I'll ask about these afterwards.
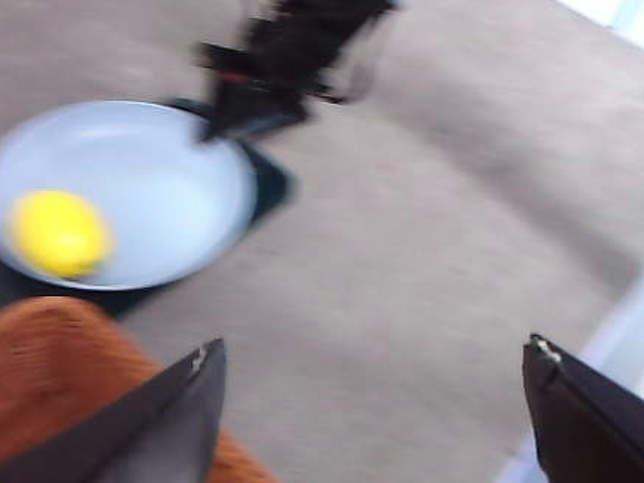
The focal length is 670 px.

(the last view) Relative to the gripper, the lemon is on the left.
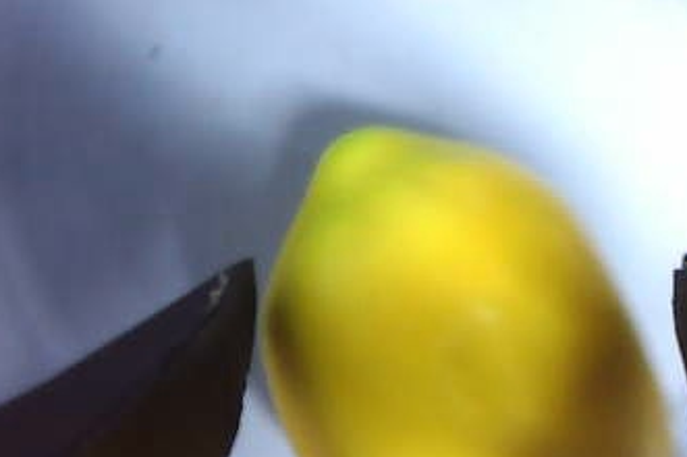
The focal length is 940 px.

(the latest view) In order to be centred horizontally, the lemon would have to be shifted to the left.
